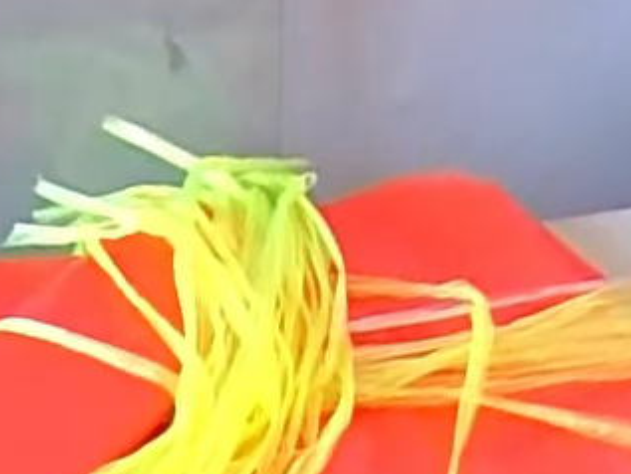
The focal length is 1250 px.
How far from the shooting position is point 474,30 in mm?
1146

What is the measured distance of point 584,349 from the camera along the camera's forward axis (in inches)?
25.22

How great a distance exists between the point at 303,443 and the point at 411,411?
6.3 centimetres

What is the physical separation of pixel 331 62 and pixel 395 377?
0.515 meters

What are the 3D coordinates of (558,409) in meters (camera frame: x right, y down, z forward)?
(0.115, 0.083, 0.617)

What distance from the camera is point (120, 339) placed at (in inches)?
24.85

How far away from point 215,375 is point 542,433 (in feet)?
0.510

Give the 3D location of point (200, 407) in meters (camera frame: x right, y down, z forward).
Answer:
(-0.053, 0.078, 0.571)

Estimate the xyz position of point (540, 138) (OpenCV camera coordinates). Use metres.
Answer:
(0.220, -0.095, 1.317)

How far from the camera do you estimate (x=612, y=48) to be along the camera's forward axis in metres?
1.199

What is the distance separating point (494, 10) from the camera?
111.9cm

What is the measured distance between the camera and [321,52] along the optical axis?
1076 mm

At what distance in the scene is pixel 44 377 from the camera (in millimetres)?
618

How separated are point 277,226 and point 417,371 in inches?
4.39

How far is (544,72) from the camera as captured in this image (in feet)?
4.024

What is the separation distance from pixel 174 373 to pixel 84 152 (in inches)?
14.69

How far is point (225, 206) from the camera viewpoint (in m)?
0.748

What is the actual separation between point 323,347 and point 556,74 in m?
0.656
